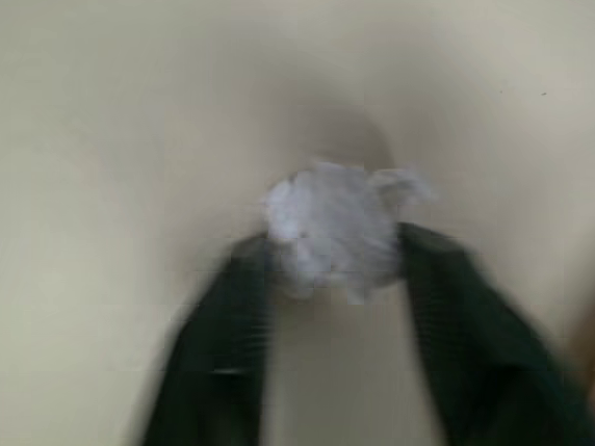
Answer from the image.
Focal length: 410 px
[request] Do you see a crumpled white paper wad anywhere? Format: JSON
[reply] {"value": true}
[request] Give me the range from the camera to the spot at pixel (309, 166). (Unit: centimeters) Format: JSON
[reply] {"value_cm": 11.0}
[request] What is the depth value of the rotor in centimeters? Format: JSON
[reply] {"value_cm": null}
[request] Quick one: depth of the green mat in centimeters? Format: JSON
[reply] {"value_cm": null}
